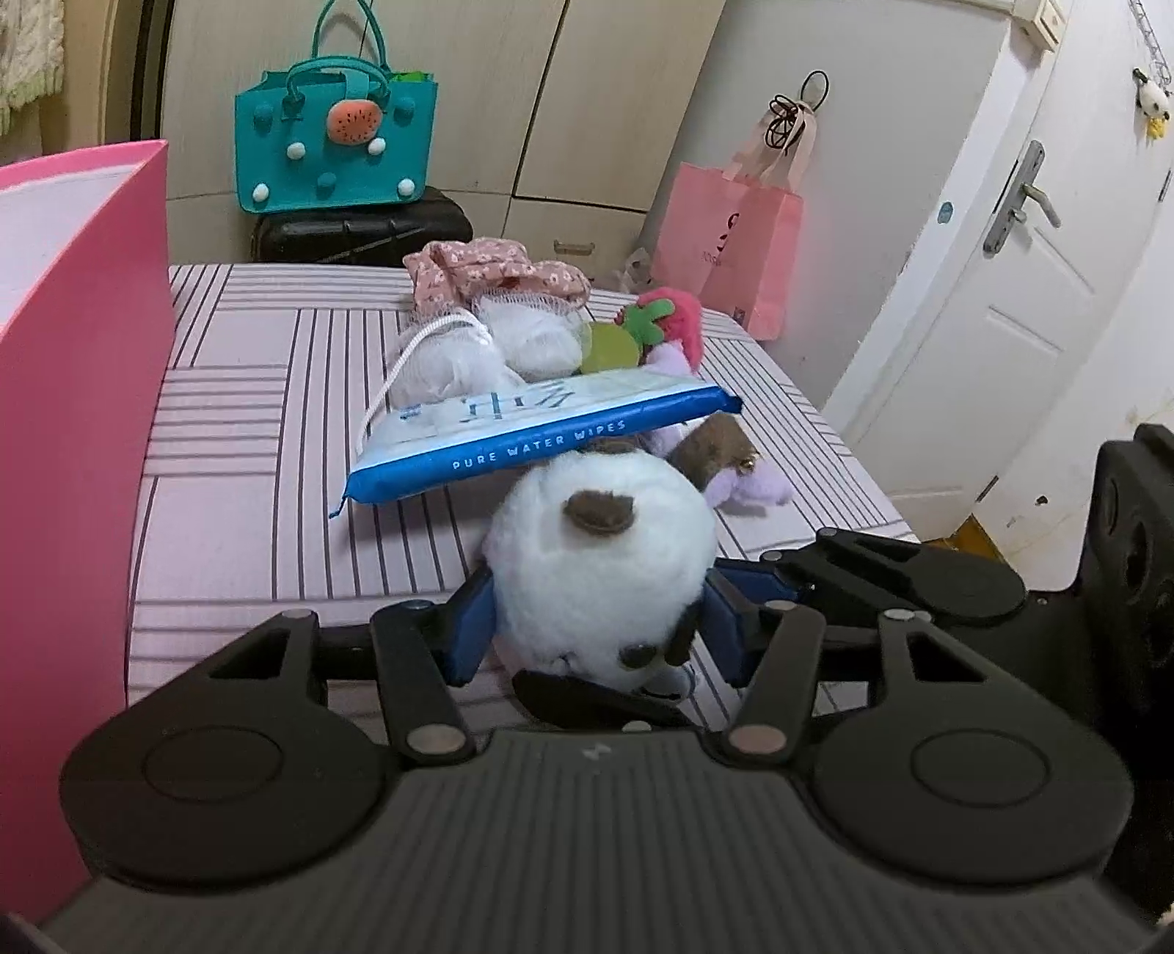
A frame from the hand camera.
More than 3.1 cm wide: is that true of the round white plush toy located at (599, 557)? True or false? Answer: true
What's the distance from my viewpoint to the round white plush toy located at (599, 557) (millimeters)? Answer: About 130 mm from the camera.
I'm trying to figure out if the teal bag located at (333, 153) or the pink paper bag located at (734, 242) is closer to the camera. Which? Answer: The teal bag.
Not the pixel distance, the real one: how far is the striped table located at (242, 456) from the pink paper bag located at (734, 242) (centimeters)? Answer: They're about 86.7 cm apart.
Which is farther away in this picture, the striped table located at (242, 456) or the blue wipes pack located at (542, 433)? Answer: The more distant is the striped table.
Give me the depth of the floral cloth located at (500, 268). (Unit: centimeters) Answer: Somewhere near 24.0 cm.
